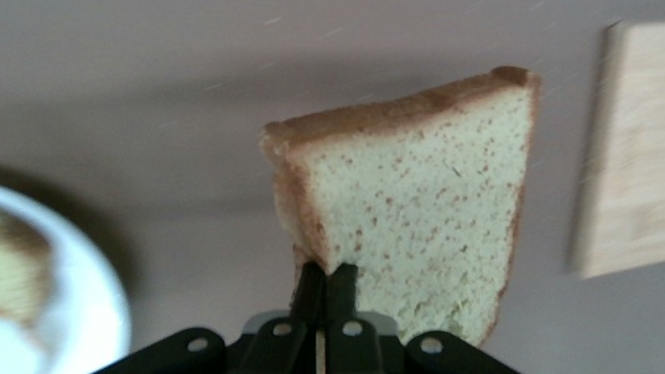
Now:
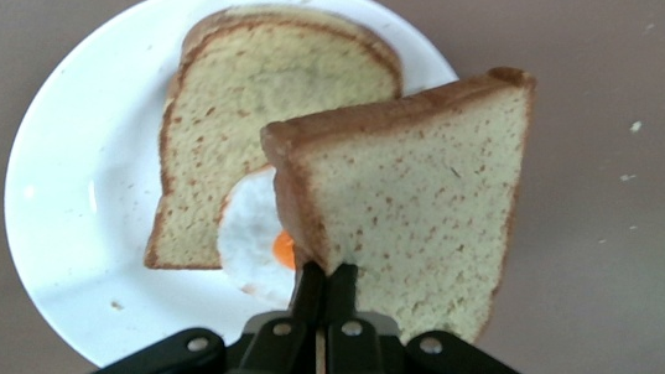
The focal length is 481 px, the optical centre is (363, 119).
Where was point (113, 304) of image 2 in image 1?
out of view
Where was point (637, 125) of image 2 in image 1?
hidden
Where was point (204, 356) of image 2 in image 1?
on the gripper
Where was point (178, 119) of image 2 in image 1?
out of view
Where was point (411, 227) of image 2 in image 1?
moved
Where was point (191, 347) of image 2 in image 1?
on the gripper
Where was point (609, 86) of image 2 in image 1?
[283, 270]
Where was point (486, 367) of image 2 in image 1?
on the gripper
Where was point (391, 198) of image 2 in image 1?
moved
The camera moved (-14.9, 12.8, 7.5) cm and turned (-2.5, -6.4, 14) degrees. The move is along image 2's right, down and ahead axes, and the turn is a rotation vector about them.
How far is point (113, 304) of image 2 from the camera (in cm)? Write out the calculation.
Same point in image 1: out of view, so can't triangulate
Depth ~ 23.0 cm
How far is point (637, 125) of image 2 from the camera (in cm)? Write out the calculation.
Same point in image 1: hidden, so can't triangulate
Depth ~ 31.8 cm
